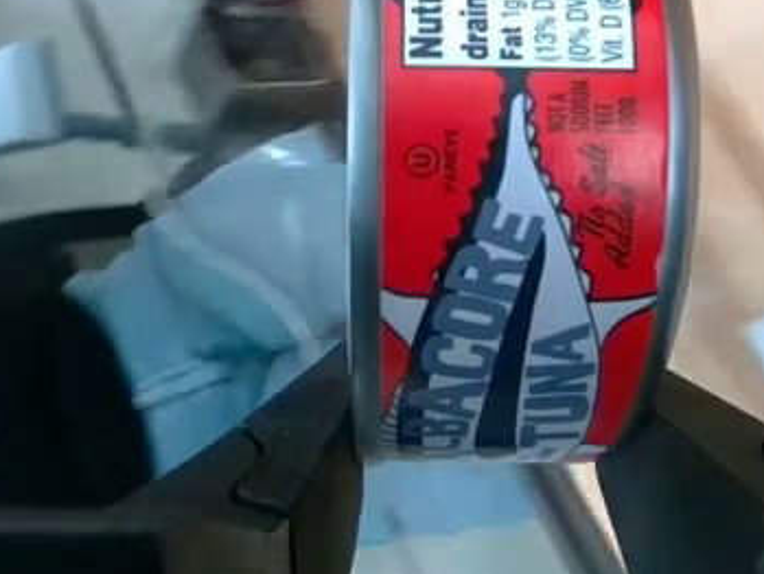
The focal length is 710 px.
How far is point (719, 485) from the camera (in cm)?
6.6
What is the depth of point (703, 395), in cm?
8.3
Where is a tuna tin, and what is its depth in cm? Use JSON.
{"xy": [519, 156], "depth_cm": 6.7}
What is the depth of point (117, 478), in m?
0.658
